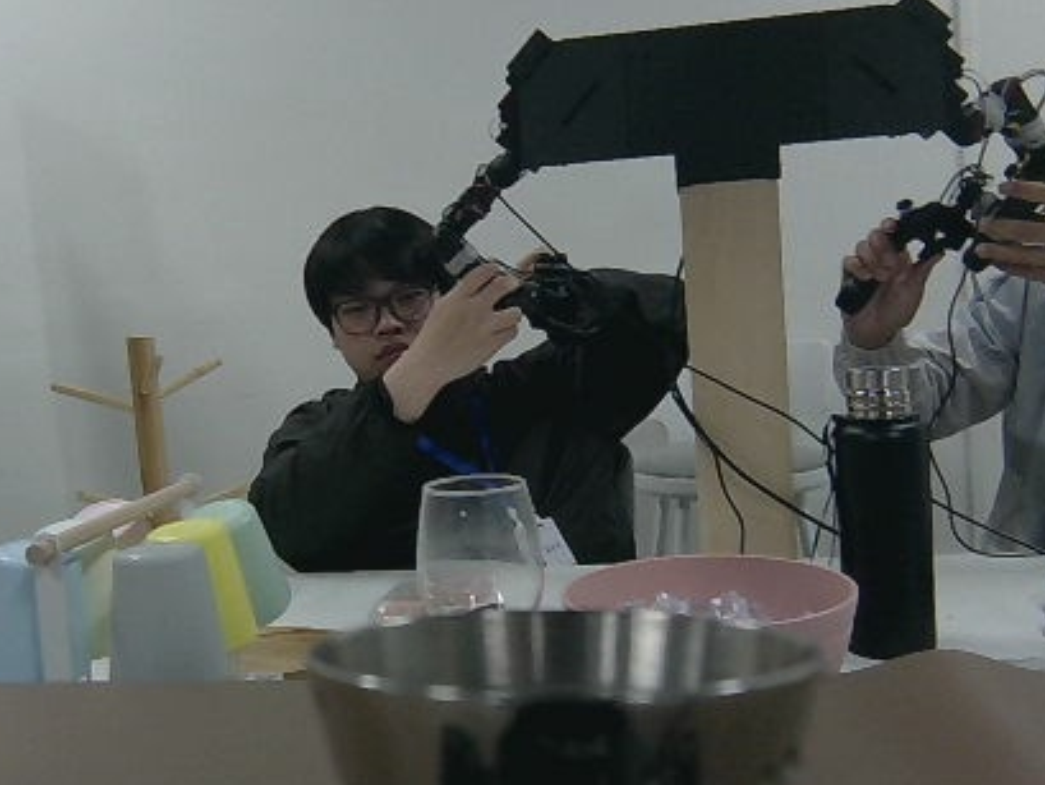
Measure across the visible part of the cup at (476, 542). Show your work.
Real size ~ 7.1 cm
Opposite edges: (416, 545), (536, 540)
Apparent size = sqrt((536 - 416)**2 + (545 - 540)**2) = 120 px
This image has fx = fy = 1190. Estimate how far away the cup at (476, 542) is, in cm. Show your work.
Distance from the camera = focal length * real size / apparent size = 1190 * 7.1 / 120 = 70.4 cm
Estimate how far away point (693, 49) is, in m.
1.14
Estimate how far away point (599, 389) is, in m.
1.53
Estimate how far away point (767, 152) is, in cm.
114.1
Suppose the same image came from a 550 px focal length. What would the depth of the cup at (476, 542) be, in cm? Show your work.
Distance from the camera = focal length * real size / apparent size = 550 * 7.1 / 120 = 32.5 cm
